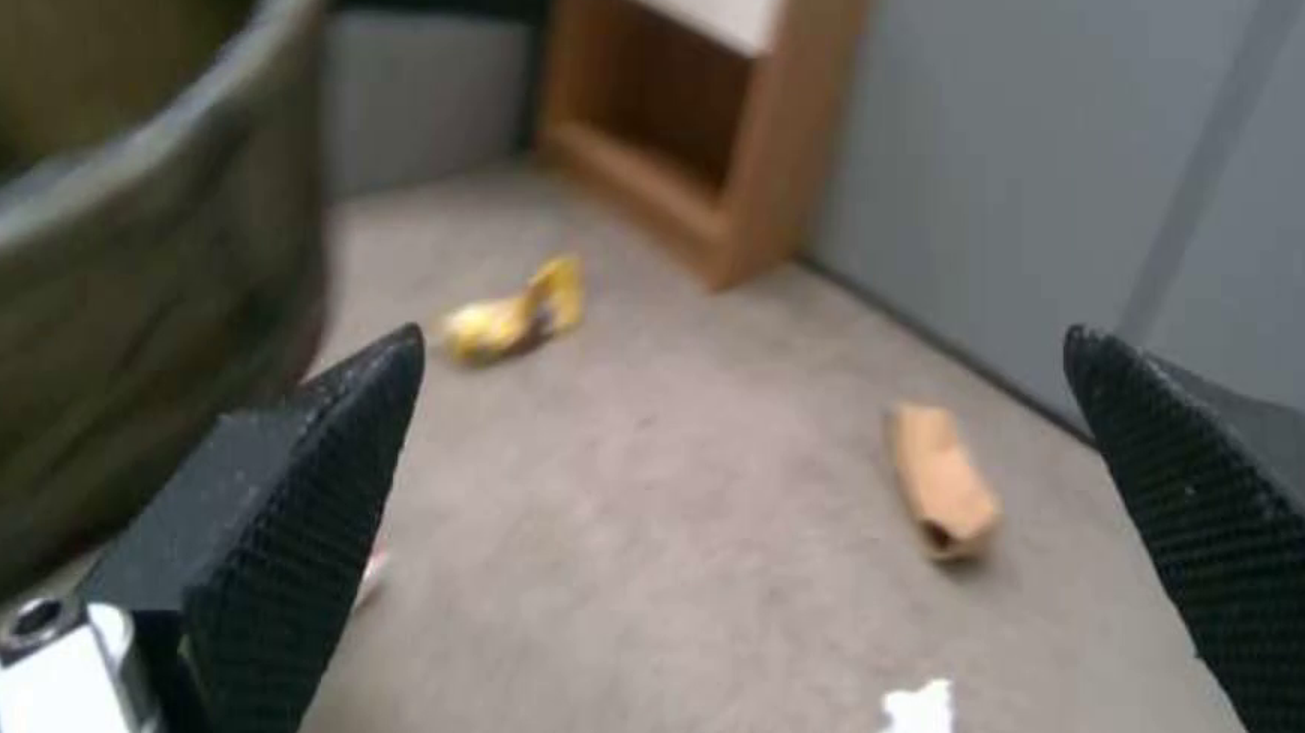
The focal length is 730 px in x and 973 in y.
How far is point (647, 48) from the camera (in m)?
1.330
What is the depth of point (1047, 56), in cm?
108.4
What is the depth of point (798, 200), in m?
1.262
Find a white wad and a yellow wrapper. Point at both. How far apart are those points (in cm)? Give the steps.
White wad: at (918, 717), depth ≈ 57.0 cm
Yellow wrapper: at (513, 311), depth ≈ 81.3 cm
Gap across the image ≈ 44.7 cm
Depth gap = 81.3 − 57.0 = 24.3 cm
Total distance = √(gap across the image² + depth gap²) = √(44.7² + 24.3²) = 50.9 cm
